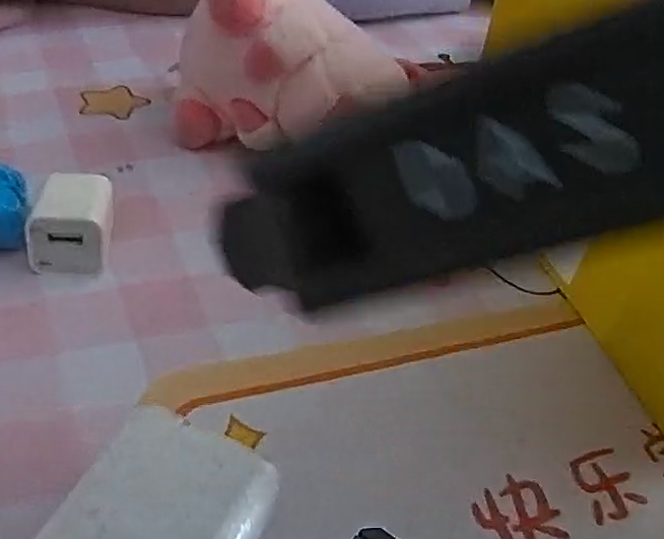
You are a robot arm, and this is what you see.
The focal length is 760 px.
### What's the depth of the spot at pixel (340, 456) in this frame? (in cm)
The spot at pixel (340, 456) sits about 22.0 cm away.

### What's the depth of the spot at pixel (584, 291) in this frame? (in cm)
The spot at pixel (584, 291) sits about 28.8 cm away.

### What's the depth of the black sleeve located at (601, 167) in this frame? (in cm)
The black sleeve located at (601, 167) sits about 5.7 cm away.

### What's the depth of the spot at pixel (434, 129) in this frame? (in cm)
The spot at pixel (434, 129) sits about 6.4 cm away.

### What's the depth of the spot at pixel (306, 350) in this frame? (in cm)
The spot at pixel (306, 350) sits about 24.9 cm away.

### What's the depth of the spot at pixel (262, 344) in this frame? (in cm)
The spot at pixel (262, 344) sits about 24.8 cm away.

